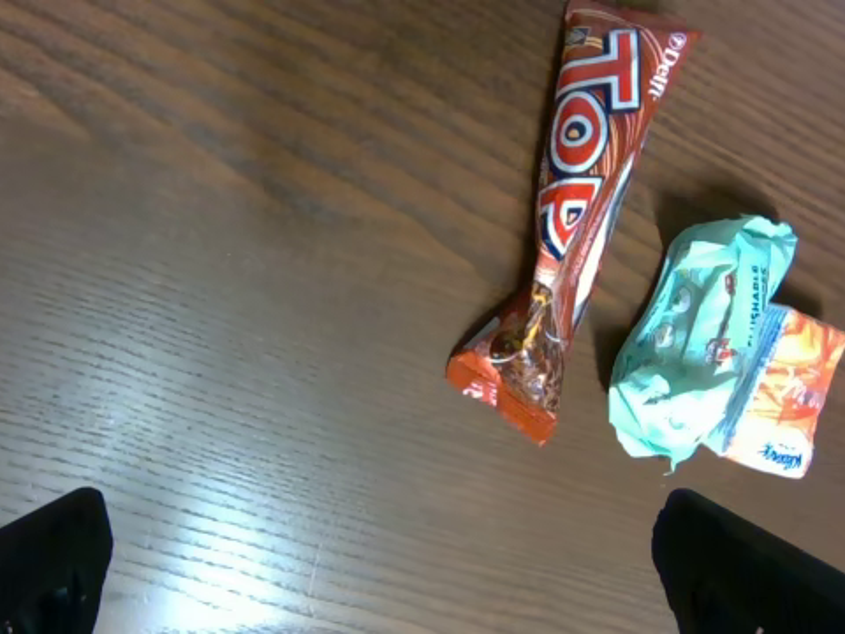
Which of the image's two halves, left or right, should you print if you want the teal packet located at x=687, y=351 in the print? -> right
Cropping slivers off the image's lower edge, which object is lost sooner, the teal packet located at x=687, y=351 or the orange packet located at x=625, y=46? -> the teal packet
